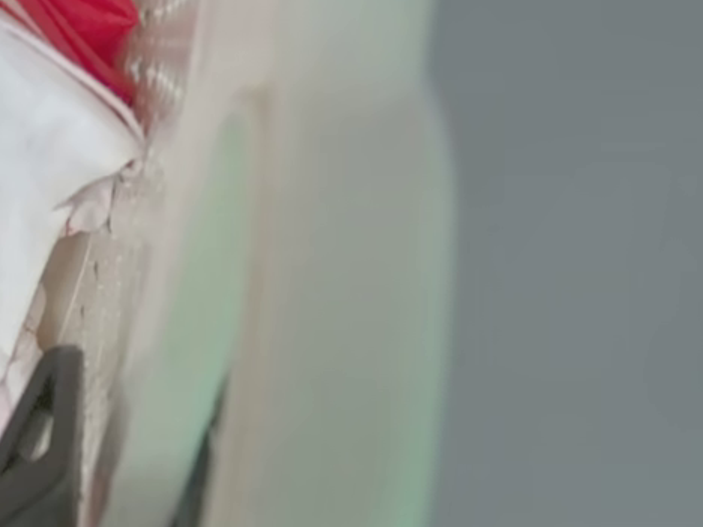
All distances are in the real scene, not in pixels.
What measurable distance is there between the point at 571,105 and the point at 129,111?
13.1 centimetres

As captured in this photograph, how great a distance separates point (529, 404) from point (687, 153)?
3.38 inches

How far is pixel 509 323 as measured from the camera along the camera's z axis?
0.256 m

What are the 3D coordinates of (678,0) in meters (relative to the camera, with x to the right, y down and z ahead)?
(0.086, -0.072, 0.245)

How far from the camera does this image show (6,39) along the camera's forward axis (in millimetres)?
160

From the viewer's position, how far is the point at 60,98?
164 millimetres

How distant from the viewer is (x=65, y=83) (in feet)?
0.540

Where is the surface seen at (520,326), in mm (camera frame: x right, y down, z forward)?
(50, 20, 257)

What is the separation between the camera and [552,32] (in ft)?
0.790

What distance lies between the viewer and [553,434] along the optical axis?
10.54 inches

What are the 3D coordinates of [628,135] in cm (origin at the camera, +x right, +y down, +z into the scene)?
(7.6, -3.6, 25.1)

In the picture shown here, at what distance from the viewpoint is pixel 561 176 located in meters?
0.249

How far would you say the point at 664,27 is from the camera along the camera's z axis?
0.807 feet

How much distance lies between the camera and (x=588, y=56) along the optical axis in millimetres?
243
